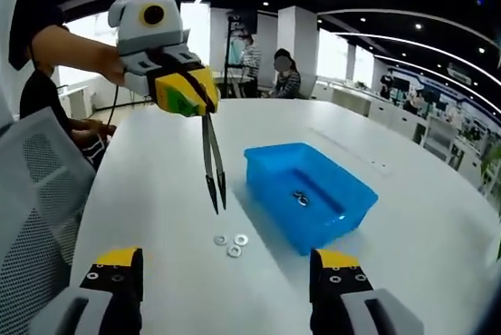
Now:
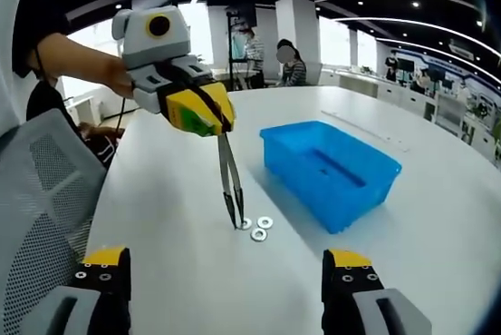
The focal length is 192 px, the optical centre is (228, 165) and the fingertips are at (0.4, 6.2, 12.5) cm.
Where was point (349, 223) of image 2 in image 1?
[320, 247]
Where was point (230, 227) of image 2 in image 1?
[208, 239]
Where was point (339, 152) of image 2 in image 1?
[319, 175]
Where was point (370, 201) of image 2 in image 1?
[343, 227]
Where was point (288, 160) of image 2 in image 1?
[269, 182]
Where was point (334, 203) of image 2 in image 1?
[308, 227]
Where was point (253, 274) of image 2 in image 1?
[226, 287]
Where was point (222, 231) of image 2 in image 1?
[201, 243]
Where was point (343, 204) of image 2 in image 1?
[316, 229]
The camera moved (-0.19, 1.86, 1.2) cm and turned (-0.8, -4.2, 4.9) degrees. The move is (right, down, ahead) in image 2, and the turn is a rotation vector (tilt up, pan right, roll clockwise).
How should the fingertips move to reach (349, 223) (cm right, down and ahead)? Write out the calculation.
Same point in image 1: (320, 247)
Lens distortion: too large to triangulate
Depth by eye ≈ 16.0 cm
Right of the camera ≈ 12.3 cm
Down from the camera ≈ 5.9 cm
From the fingertips = (right, down, depth) − fingertips = (12.3, 5.9, 16.0) − (0.4, 6.2, 12.5) = (11.9, -0.3, 3.5) cm
Between the fingers? no
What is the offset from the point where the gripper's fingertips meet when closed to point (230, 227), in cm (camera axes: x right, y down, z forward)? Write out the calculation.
Same point in image 1: (208, 239)
Lens distortion: too large to triangulate
Depth by eye ≈ 18.5 cm
Right of the camera ≈ 0.2 cm
Down from the camera ≈ 6.2 cm
From the fingertips = (right, down, depth) − fingertips = (0.2, 6.2, 18.5) − (0.4, 6.2, 12.5) = (-0.2, 0.0, 6.0) cm
Between the fingers? no
